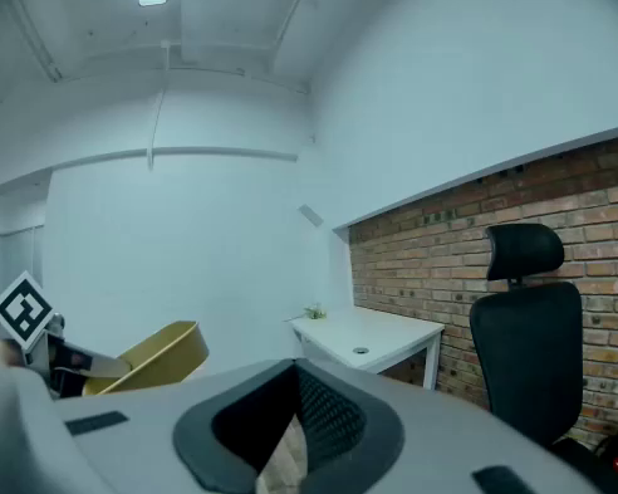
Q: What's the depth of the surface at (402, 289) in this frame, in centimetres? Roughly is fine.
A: ~110 cm.
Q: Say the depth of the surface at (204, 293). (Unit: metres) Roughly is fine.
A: ~1.25 m.
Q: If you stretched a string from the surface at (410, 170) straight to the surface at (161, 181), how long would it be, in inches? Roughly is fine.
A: ~66 in.
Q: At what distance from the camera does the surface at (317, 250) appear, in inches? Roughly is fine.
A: ~65 in.
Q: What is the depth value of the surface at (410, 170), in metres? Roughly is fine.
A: ~0.90 m.
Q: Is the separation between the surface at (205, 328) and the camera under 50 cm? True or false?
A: False.
